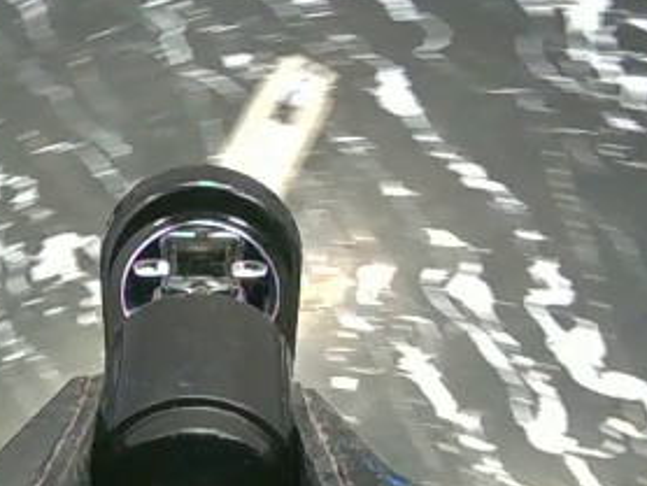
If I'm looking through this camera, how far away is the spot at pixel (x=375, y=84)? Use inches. 19.2
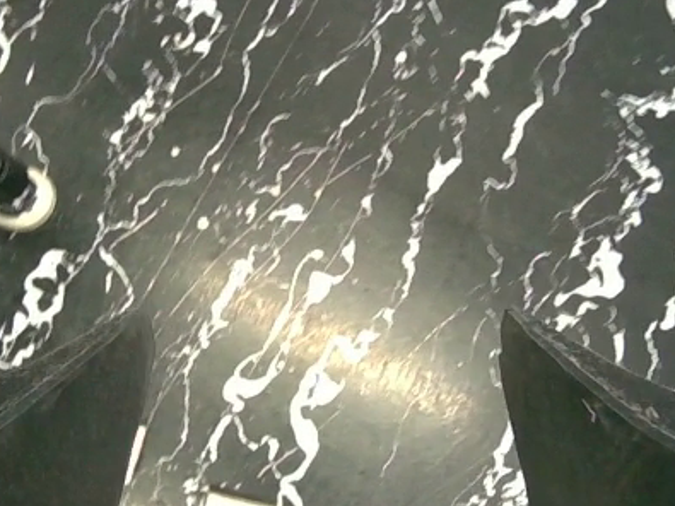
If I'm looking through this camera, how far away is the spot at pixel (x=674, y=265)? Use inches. 17.6
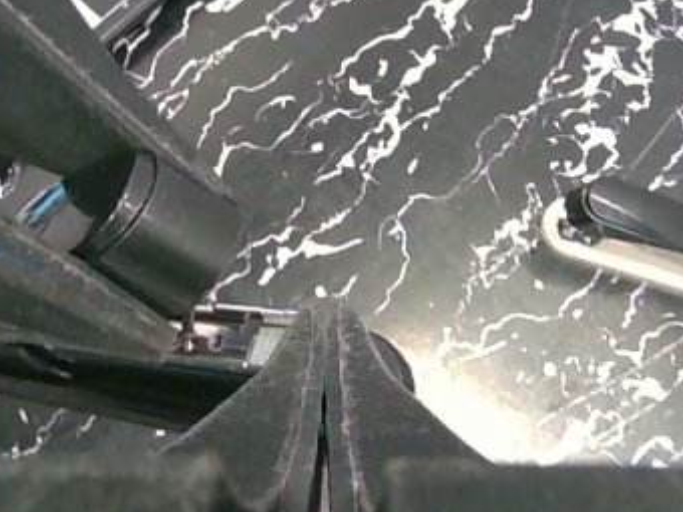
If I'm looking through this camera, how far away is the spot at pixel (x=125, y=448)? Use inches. 17.3
